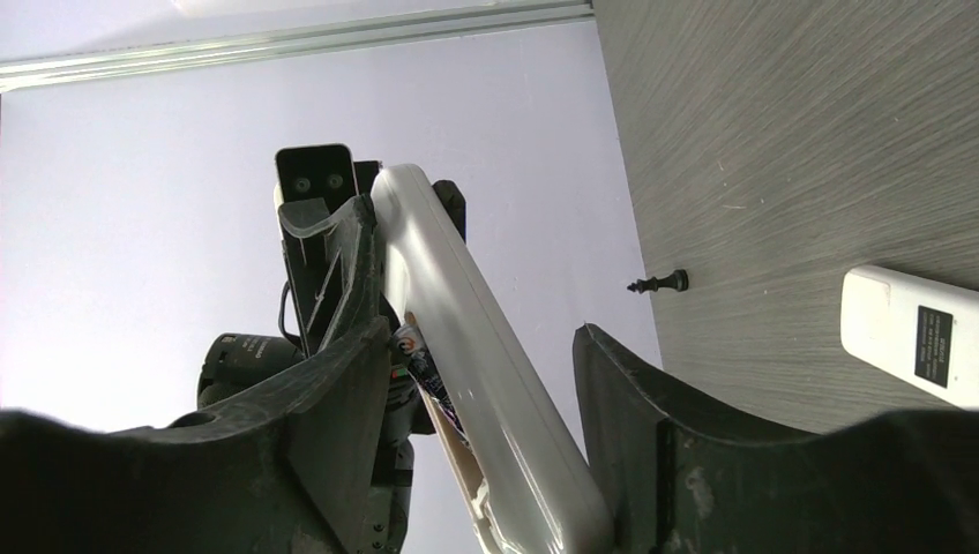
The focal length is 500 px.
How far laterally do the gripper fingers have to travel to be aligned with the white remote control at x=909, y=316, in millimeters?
My estimate is 212 millimeters to the right.
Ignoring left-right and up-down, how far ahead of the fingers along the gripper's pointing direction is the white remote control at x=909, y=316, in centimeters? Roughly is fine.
That'd be 6 centimeters.
